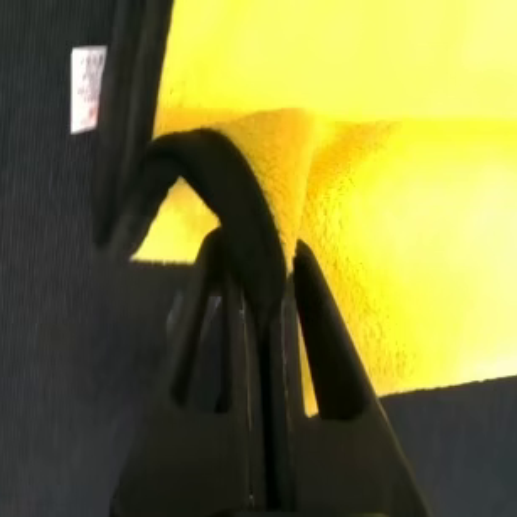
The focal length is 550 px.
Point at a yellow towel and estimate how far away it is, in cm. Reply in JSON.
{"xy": [487, 142], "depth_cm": 20.5}
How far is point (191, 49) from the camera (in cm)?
17.6
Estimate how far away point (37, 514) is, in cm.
22.6
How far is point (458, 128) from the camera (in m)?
0.205
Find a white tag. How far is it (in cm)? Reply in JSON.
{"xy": [90, 56], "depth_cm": 17.3}
